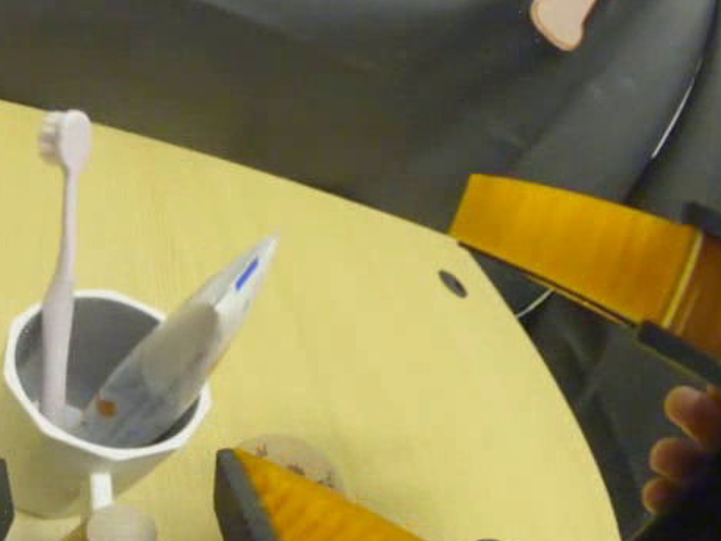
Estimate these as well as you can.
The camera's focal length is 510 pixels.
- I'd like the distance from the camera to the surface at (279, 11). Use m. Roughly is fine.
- Around 0.50m.
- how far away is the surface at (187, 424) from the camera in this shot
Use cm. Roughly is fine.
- About 17cm from the camera.
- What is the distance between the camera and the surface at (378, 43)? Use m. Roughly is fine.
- 0.58m.
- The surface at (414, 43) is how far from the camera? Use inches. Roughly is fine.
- Maybe 24in.
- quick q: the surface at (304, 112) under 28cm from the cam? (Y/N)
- N.
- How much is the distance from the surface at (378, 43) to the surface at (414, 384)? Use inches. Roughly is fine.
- Approximately 17in.
